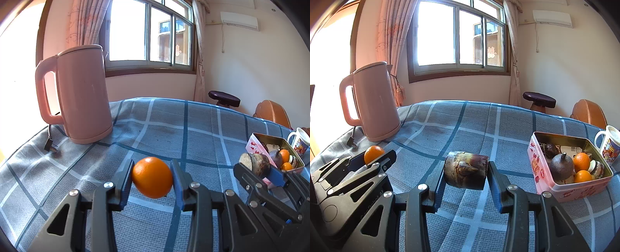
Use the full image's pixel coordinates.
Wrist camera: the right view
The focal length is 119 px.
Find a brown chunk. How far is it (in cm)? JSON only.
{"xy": [466, 169], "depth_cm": 9.4}
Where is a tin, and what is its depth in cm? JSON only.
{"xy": [542, 174], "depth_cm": 15.1}
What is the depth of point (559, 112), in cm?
180.2
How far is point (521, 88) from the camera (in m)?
2.206
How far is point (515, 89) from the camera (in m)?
2.066
